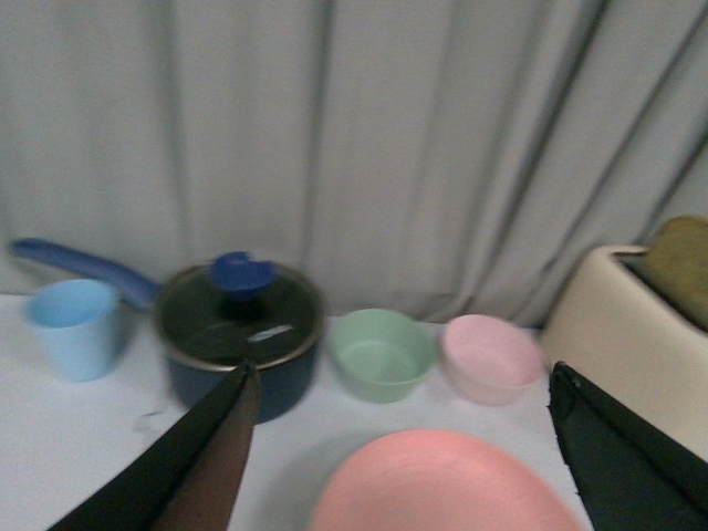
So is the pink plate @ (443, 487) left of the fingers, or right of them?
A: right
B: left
A: right
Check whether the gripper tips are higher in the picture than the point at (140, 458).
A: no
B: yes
B: yes
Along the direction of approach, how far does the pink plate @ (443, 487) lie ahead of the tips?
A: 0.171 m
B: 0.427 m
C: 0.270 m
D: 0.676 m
A: 0.171 m
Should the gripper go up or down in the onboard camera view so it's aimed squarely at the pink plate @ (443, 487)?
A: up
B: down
B: down
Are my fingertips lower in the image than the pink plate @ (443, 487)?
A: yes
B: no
B: no
